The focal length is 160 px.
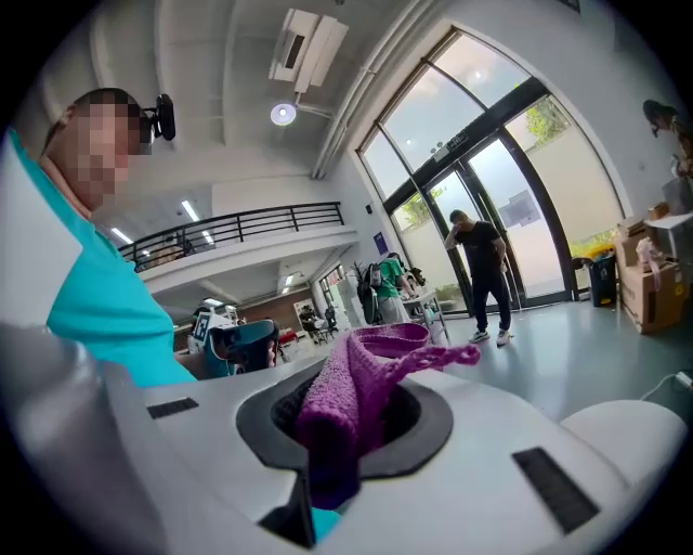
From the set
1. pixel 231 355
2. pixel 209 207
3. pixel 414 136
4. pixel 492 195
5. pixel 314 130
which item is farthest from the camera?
pixel 314 130

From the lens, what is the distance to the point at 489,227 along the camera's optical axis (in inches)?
54.04

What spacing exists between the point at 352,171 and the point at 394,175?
3.770ft

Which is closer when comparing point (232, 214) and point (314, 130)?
point (232, 214)

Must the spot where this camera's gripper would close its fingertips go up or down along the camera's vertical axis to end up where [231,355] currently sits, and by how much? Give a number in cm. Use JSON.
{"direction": "down", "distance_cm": 10.1}

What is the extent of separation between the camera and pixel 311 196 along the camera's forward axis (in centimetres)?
427.9

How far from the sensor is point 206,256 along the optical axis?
2596 mm

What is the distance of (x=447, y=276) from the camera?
9.045ft

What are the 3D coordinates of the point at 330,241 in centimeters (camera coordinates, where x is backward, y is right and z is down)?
(-387.2, -45.3, -79.4)

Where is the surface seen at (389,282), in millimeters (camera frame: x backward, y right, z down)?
(-2050, 507, 106)

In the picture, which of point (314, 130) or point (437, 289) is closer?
point (437, 289)

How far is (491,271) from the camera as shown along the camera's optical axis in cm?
142.3

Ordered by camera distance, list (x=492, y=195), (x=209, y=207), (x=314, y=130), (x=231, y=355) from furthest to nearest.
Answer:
(x=314, y=130) → (x=209, y=207) → (x=492, y=195) → (x=231, y=355)

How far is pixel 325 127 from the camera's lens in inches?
148.87

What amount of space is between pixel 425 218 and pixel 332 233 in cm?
211.5

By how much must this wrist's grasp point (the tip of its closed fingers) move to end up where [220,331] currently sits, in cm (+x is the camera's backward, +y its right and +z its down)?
(-14.3, -23.5, 5.4)

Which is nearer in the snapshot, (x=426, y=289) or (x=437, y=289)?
(x=426, y=289)

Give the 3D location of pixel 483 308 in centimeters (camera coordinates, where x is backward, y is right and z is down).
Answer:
(-164.4, 163.2, 41.9)

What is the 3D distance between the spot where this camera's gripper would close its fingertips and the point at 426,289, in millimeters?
2457

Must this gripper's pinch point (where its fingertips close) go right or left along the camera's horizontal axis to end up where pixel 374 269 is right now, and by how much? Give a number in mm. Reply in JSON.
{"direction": "right", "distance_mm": 322}

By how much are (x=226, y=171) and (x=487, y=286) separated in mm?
5857

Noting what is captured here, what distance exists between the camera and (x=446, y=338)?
217.7 cm

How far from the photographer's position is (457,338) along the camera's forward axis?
2.039m

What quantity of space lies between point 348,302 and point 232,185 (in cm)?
448.8

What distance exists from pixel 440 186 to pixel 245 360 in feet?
10.568

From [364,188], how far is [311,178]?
2.006 meters

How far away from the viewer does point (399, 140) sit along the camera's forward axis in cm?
273.0
